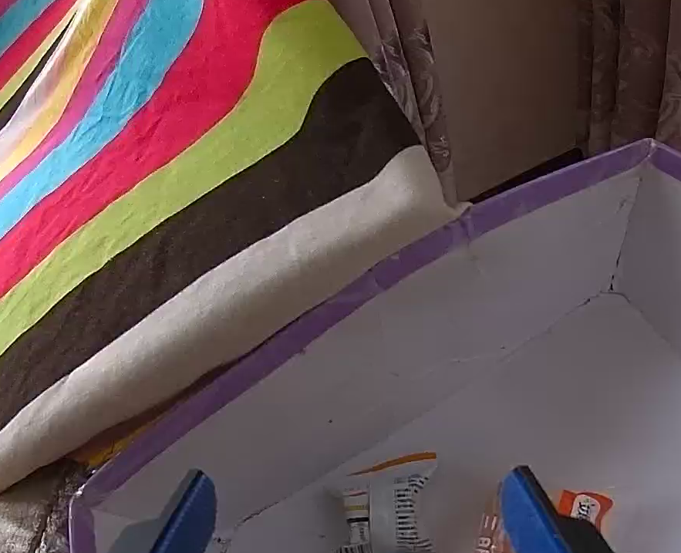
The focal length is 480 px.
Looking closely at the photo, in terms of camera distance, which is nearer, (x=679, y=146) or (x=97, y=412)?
(x=97, y=412)

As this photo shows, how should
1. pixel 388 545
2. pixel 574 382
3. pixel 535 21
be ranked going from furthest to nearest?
pixel 535 21
pixel 574 382
pixel 388 545

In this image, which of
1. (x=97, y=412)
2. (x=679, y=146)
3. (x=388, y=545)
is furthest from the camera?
(x=679, y=146)

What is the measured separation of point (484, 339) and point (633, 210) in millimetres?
104

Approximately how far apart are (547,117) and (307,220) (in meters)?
0.792

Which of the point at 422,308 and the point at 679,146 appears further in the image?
the point at 679,146

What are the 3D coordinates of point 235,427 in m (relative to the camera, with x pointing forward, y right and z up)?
(0.181, -0.043, -0.060)

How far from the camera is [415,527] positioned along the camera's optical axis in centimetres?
19.5

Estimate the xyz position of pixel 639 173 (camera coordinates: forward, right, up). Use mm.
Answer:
(184, 135, 53)

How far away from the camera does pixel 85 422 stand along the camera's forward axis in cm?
15.1

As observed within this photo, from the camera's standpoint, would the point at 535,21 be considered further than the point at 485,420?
Yes

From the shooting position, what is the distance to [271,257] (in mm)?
157

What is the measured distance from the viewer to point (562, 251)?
213mm

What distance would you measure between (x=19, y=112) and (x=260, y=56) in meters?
0.348

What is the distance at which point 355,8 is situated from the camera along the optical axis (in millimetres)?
479

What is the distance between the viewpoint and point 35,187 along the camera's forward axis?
27.2cm

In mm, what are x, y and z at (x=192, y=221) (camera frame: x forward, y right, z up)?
(183, -59, 23)

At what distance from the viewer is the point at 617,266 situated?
24.4 centimetres

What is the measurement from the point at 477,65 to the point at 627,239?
1.689 ft

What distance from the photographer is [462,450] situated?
23.1 cm

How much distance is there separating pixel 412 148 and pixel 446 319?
3.25 inches

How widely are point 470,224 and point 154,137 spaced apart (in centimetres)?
16.9

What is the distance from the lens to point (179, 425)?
16.4 cm
